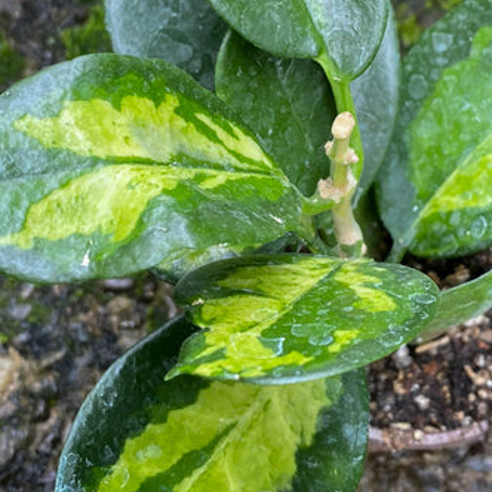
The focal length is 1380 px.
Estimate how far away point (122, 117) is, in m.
0.302
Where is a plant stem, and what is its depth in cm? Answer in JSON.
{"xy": [343, 185], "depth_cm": 34.2}
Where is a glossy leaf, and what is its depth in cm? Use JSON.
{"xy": [107, 177], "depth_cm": 29.2}
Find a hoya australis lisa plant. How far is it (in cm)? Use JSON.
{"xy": [264, 174], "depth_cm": 31.8}
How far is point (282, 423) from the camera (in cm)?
34.5
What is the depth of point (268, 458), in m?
0.342
